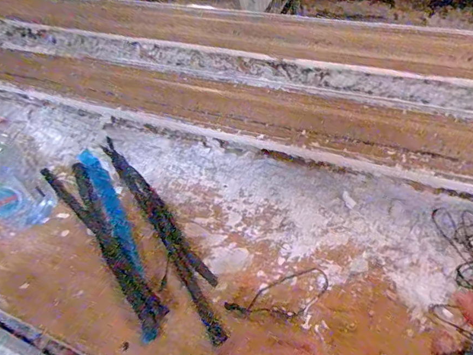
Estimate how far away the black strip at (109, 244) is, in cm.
45.6
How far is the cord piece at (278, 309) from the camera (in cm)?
38.3
